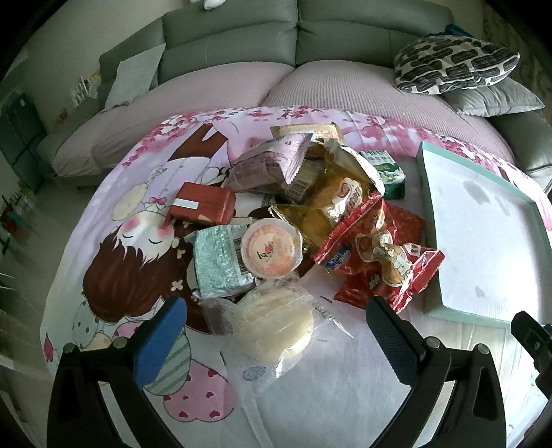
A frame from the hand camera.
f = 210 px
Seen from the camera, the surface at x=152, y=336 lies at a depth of 0.07 m.
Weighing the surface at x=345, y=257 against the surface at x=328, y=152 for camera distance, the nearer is the surface at x=345, y=257.
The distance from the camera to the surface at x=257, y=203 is 0.23 m.
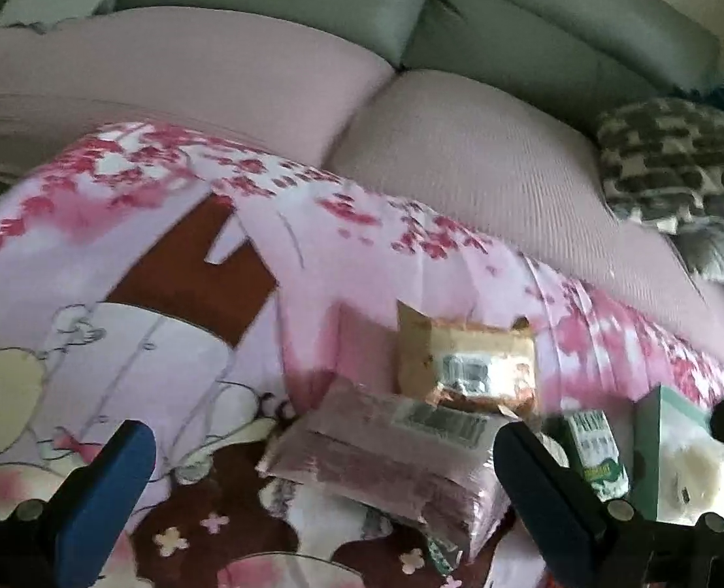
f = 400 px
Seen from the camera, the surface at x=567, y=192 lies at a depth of 0.45 m.
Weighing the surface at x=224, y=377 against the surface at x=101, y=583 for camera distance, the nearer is the surface at x=101, y=583.
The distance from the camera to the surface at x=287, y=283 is 0.23 m.
